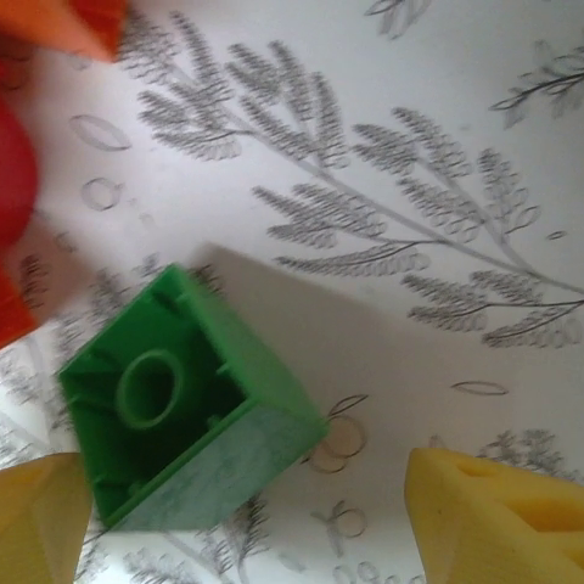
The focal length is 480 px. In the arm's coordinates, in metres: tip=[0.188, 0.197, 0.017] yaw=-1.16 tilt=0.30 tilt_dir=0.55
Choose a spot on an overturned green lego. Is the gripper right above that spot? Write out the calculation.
Overturned green lego: pixel (180, 420)
Going straight down, the gripper lands at: (249, 472)
Gap right in the picture ~ -0.010 m
Gap up in the picture ~ 0.016 m
Picture right, in the arm's axes = (cos(yaw), sin(yaw)) = (cos(-1.16), sin(-1.16)) = (0.399, -0.917)
Picture up, in the arm's axes = (-sin(yaw), cos(yaw)) = (0.917, 0.399)
Move = gap right * picture right + gap up * picture up = -0.010 * (0.399, -0.917) + 0.016 * (0.917, 0.399) = (0.011, 0.016) m
New position = tip + move = (0.188, 0.197) + (0.011, 0.016) = (0.199, 0.213) m
Length of the move = sqrt(0.011**2 + 0.016**2) = 0.019 m
Lined up (within 0.02 m)? 0.019 < 0.02, so yes
